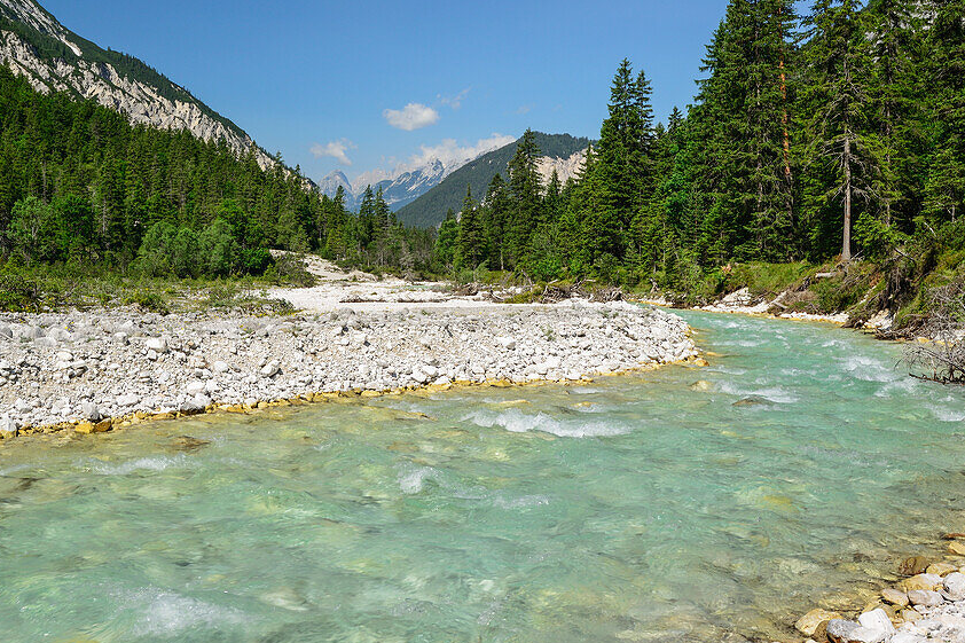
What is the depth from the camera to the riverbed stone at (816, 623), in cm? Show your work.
Edges: (802, 635), (832, 611)
Physical size across the line of sight ≈ 29.6 cm
Size in pixels = √((832 − 802)² + (635 − 611)²) = 38 px
Focal length ≈ 570 px
Depth = focal length × physical size ÷ size in pixels = 570 × 29.6 ÷ 38 = 444.0 cm
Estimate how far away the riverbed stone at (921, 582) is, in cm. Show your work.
Edges: (900, 583), (942, 581)
Physical size across the line of sight ≈ 35.5 cm
Size in pixels = √((942 − 900)² + (583 − 581)²) = 42 px
Depth = focal length × physical size ÷ size in pixels = 570 × 35.5 ÷ 42 = 481.8 cm
